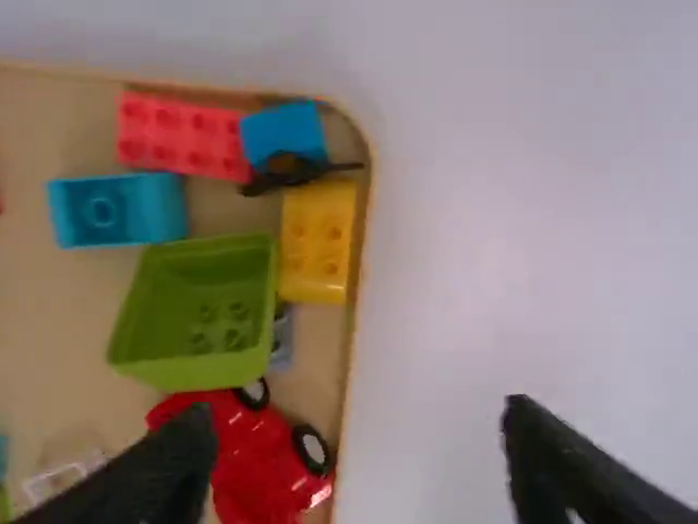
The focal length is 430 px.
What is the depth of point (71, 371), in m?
0.232
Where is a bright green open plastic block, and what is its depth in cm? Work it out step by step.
Position in the image: (196, 310)
Opposite edges: (120, 312), (274, 312)
Apparent span = 274 - 120 = 154 px
Actual span: about 6.4 cm
Distance = focal length * actual span / apparent span = 430 * 6.4 / 154 = 17.9 cm
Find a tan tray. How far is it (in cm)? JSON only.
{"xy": [347, 323], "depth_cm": 21.8}
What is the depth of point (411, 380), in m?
0.227
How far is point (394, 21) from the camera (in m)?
0.189
